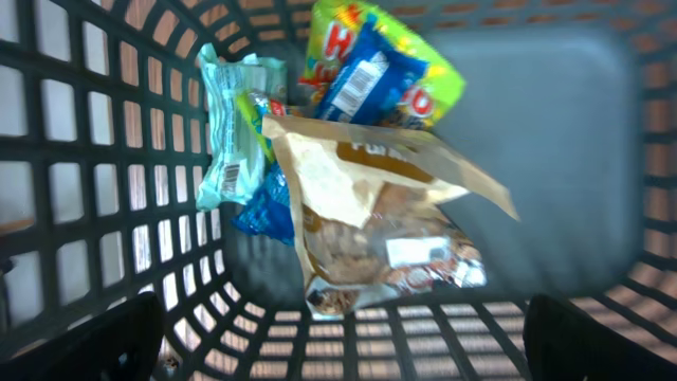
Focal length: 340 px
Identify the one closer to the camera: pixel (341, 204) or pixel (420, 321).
pixel (341, 204)
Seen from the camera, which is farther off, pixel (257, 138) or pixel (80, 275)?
pixel (257, 138)
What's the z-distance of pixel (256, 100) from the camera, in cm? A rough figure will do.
25
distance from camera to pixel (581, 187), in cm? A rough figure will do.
30
